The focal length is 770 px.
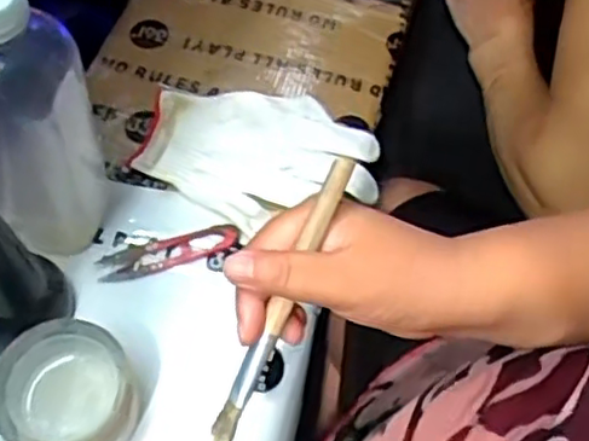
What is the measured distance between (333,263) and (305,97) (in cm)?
30.7

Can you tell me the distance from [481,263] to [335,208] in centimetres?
7.9

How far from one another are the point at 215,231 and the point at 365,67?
0.718ft

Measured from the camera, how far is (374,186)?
639 millimetres

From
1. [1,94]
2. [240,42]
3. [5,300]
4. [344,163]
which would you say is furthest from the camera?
[240,42]

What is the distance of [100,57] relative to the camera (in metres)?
0.674

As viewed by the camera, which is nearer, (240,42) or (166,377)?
(166,377)

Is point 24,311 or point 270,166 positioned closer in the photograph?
point 24,311

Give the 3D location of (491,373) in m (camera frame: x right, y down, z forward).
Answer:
(0.097, 0.075, 0.387)

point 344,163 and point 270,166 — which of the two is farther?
point 270,166

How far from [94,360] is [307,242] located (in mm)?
204

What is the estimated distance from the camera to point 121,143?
0.622 metres

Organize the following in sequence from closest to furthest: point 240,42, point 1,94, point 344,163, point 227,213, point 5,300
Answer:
point 344,163 → point 1,94 → point 5,300 → point 227,213 → point 240,42

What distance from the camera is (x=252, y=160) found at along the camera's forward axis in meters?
0.612

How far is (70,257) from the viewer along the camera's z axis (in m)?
0.567

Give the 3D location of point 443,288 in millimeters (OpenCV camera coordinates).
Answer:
(72, 32, 373)

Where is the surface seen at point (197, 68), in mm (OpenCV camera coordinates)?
(-85, -134, 670)

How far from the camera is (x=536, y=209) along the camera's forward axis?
59.9cm

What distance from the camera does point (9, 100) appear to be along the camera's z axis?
0.418m

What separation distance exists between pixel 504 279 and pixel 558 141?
9.02 inches

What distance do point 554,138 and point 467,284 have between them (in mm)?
240

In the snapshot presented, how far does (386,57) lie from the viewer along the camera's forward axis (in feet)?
2.285

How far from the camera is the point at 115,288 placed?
558 millimetres
